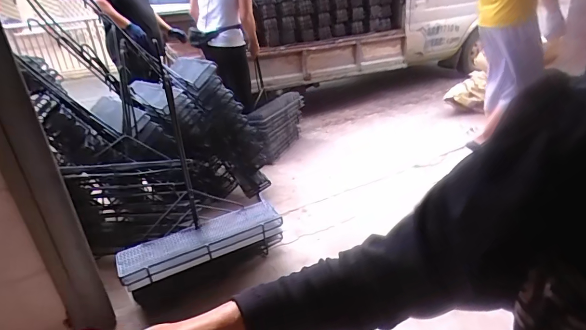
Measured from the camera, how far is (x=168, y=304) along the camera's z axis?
4.783 feet

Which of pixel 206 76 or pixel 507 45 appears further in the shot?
pixel 206 76

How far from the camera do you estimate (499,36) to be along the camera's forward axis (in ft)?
5.721

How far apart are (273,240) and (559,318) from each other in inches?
54.88

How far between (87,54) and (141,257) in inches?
47.98

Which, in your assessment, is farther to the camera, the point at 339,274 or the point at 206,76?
the point at 206,76

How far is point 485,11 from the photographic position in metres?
1.799

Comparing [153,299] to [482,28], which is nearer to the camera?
[153,299]

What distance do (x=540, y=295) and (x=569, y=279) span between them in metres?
0.028

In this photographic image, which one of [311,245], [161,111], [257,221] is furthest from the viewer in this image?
[161,111]

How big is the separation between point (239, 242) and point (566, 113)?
4.388 ft

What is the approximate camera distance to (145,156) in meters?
1.710

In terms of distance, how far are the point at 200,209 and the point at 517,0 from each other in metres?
1.717

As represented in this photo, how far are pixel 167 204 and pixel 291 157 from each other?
1.307 meters

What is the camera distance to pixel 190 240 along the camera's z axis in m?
1.427

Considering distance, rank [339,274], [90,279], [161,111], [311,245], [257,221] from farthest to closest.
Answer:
[161,111]
[311,245]
[257,221]
[90,279]
[339,274]

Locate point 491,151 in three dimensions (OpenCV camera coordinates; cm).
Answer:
(12.2, -0.8, 22.6)

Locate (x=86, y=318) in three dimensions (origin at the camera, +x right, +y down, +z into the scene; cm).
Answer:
(-71.8, 53.4, 127.9)

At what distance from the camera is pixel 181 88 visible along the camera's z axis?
1.941 metres

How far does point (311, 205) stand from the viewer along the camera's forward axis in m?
2.018

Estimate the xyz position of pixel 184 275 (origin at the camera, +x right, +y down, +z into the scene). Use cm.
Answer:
(-41.7, 42.2, 141.1)

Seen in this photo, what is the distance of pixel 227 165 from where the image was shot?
7.364 feet

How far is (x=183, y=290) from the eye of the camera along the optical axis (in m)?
1.459
